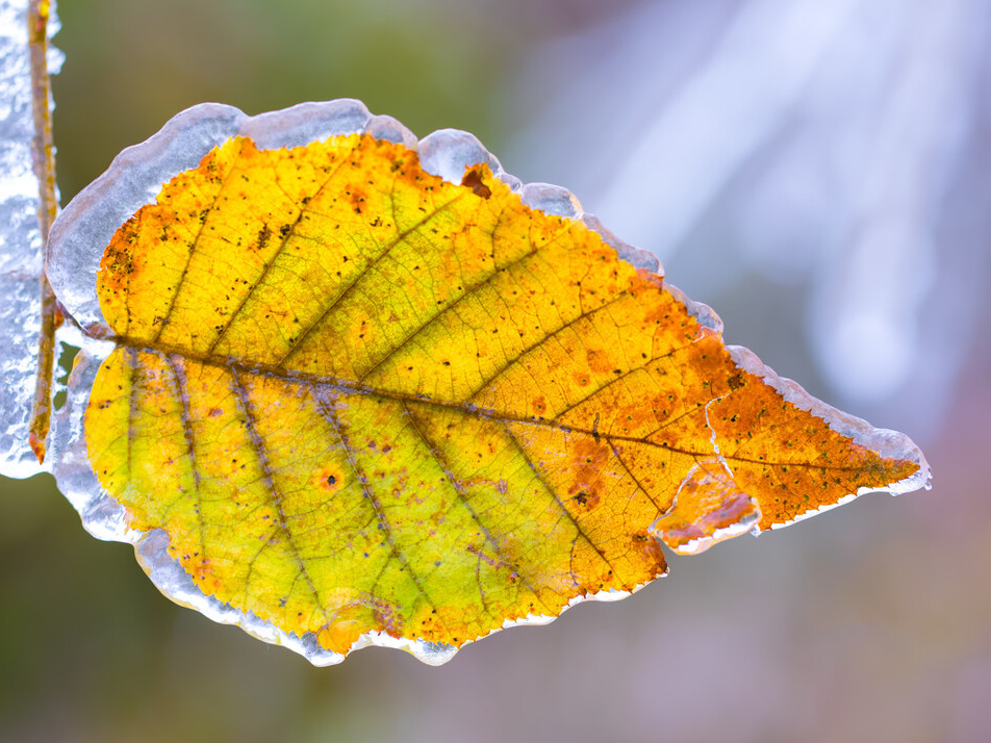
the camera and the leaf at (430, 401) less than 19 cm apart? yep
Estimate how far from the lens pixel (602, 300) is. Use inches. 2.8 in
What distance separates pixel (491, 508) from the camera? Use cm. 7.6 cm
